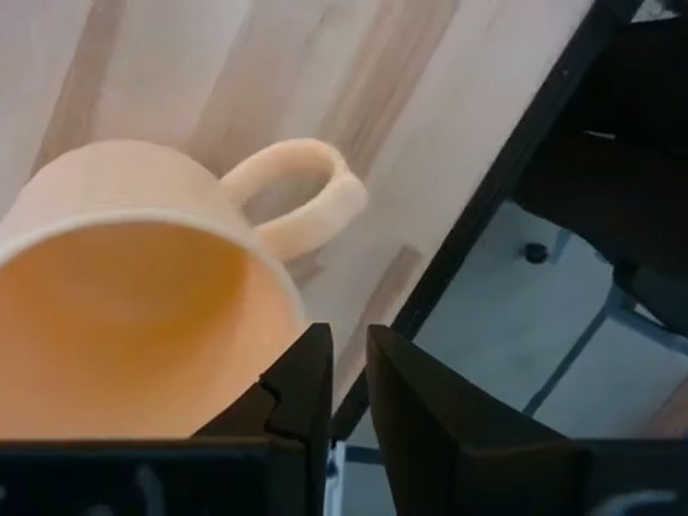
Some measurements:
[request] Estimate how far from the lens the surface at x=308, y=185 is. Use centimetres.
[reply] 20.4 cm.
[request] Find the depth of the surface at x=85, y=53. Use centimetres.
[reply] 14.9 cm.
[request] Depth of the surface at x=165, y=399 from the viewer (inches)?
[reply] 5.4 in.
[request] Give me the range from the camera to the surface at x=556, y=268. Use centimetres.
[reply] 136.3 cm.
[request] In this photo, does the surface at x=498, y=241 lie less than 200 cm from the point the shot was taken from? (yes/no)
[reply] Yes.
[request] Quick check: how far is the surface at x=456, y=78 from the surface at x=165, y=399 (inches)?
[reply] 7.0 in.
